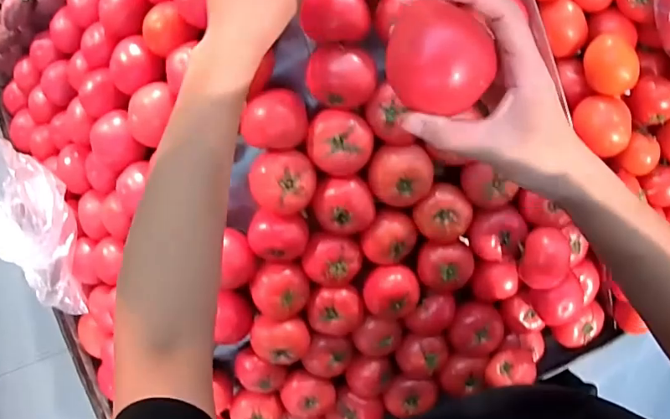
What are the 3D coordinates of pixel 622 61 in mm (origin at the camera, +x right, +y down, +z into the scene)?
(293, -149, 450)

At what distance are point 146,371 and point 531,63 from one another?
13.08 inches

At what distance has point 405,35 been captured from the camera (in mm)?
291

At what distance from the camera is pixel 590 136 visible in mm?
476

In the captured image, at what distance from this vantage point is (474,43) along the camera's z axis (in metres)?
0.288

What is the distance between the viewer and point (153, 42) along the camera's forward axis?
51.6 centimetres

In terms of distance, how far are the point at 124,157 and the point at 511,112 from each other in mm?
444

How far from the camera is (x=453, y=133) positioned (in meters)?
0.305

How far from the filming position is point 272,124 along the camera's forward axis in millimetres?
483

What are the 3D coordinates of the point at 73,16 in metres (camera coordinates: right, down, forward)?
(-0.349, -0.253, 0.587)

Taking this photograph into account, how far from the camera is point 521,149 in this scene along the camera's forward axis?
30.5cm

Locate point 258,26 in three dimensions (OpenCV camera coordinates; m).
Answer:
(-0.058, -0.137, 0.368)

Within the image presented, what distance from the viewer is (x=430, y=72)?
29.5 centimetres

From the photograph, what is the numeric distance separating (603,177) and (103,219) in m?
0.579

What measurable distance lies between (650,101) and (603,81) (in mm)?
69

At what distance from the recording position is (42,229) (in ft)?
1.878
